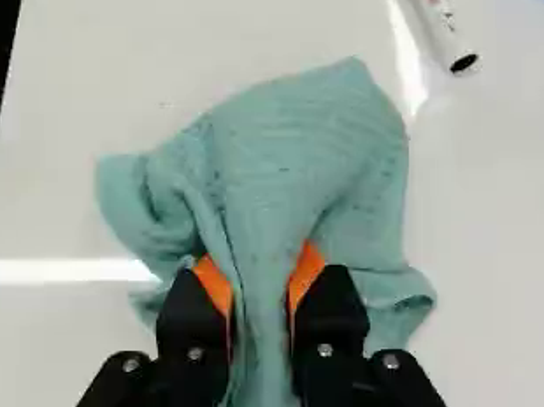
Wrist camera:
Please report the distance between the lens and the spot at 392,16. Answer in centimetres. 26.8
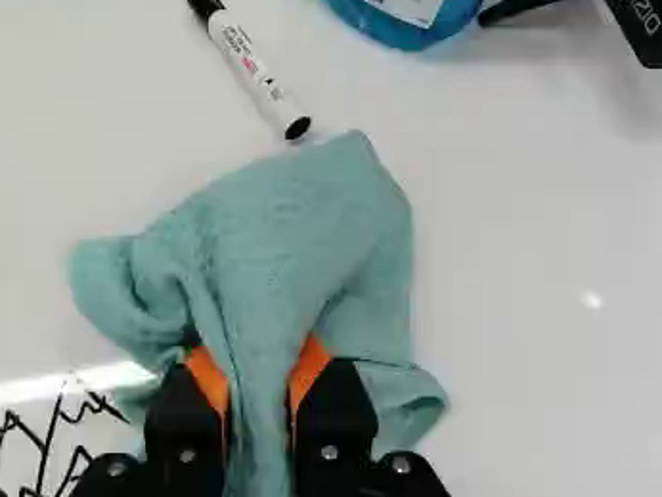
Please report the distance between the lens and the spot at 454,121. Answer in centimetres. 28.3
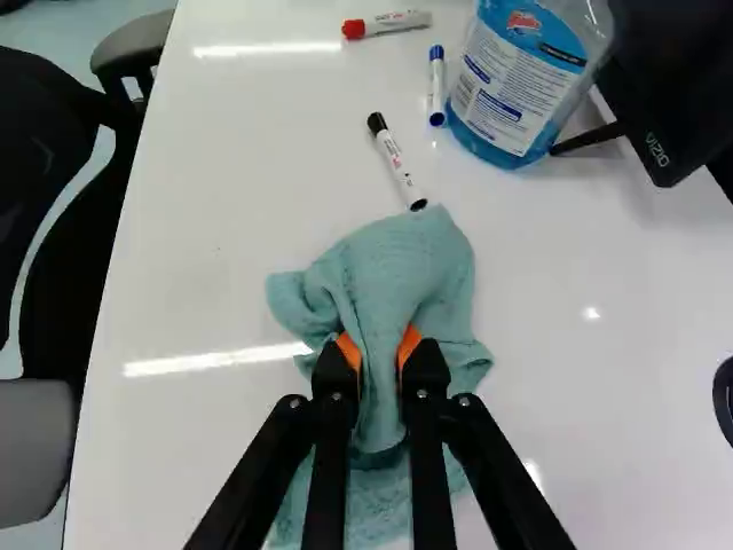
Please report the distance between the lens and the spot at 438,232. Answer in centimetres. 16.2
